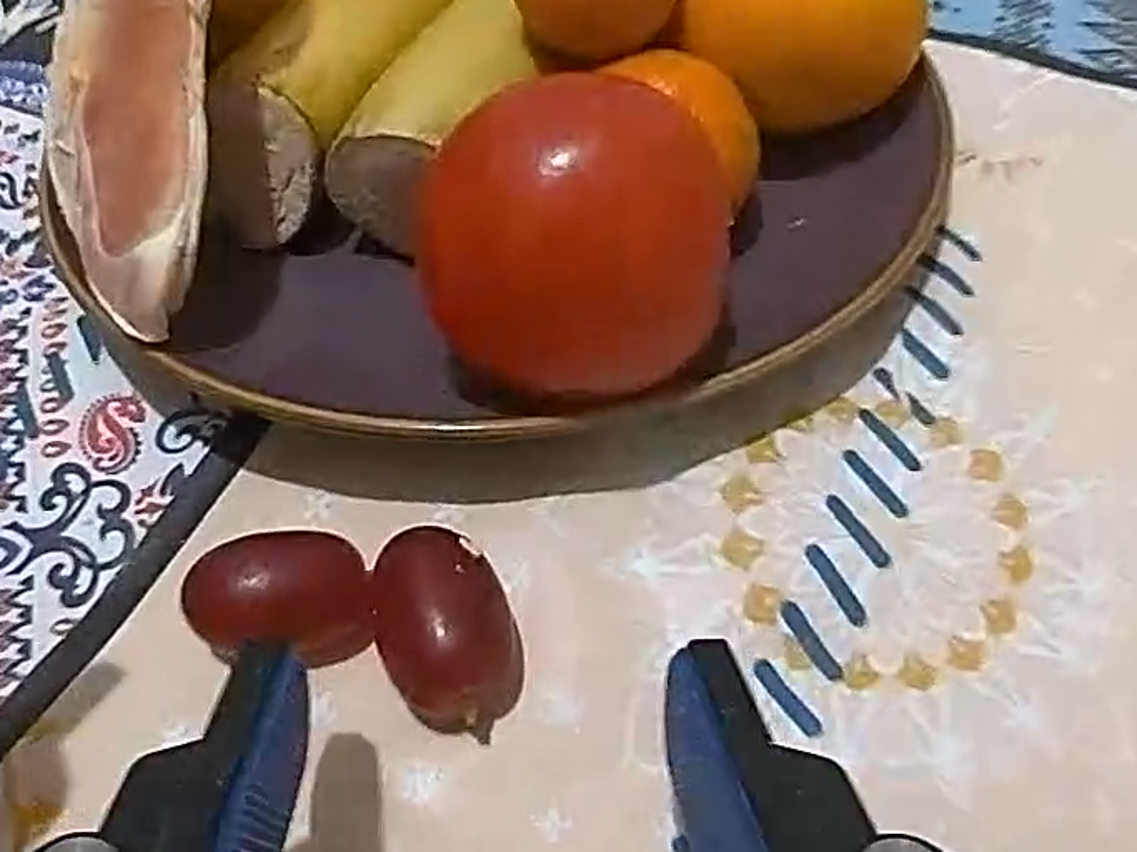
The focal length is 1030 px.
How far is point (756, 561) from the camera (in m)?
0.156
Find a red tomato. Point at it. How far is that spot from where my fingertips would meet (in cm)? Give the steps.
Where the fingertips would meet: at (486, 703), depth ≈ 12.9 cm
Red tomato: at (576, 207), depth ≈ 13.5 cm
Ahead = object depth - fingertip depth = 13.5 - 12.9 = 0.6 cm
Right of the fingertips ≈ 1.2 cm
Down from the fingertips ≈ -6.5 cm
Total distance = √(ahead² + right² + down²) = √(0.6² + 1.2² + (-6.5)²) = 6.6 cm
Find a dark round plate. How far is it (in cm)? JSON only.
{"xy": [318, 335], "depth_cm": 18.0}
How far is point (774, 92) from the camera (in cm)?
18.6
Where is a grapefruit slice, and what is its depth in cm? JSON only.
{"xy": [124, 87], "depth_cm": 16.5}
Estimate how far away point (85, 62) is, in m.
0.170
